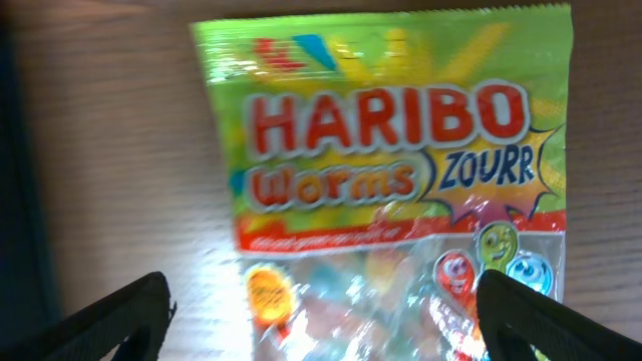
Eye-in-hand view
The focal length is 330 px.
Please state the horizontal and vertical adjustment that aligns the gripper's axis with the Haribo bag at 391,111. 0.028 metres right; 0.042 metres up
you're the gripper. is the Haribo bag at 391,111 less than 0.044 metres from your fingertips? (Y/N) N
